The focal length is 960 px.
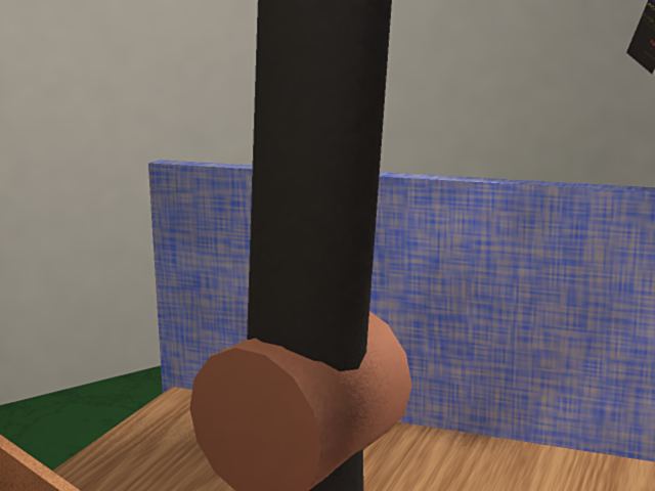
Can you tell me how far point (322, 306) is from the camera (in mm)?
473

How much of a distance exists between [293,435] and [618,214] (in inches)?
16.13

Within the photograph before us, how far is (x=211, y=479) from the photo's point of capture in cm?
79.4

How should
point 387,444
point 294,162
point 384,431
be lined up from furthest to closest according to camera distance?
point 387,444 → point 384,431 → point 294,162

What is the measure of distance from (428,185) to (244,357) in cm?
38.8

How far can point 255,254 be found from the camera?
18.99 inches

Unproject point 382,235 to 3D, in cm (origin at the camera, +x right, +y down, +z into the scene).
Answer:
(4.9, -0.9, 85.6)

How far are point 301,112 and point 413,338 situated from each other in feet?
1.497

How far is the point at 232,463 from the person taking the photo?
49.9 cm

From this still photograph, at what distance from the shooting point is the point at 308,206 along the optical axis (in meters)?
0.458

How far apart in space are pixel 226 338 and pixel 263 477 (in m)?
0.462

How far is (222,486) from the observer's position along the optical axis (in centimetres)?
78.2

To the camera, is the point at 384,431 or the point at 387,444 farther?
the point at 387,444

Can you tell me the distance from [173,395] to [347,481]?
1.582ft

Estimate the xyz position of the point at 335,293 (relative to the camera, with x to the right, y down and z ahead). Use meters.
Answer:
(0.004, 0.023, 0.474)

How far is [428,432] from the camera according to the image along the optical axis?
87.3 cm

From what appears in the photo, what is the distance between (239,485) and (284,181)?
0.162 metres

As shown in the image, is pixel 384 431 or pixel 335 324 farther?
pixel 384 431

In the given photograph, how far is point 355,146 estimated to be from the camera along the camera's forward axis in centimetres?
45.5

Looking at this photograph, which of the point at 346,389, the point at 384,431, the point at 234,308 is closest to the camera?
the point at 346,389

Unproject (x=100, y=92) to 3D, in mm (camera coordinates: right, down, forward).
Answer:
(-678, -458, 2886)

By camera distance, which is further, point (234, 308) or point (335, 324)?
point (234, 308)

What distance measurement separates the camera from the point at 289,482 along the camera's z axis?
48.0 cm
